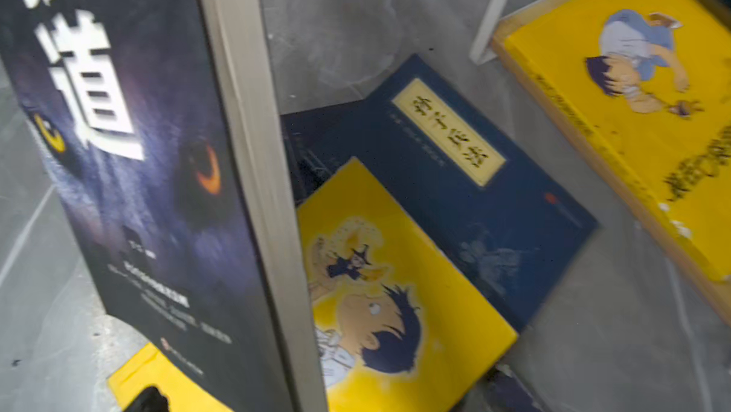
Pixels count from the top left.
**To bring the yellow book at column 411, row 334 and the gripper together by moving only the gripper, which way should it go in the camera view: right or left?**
Right.

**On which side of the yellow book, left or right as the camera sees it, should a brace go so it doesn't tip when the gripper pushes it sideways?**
Right.

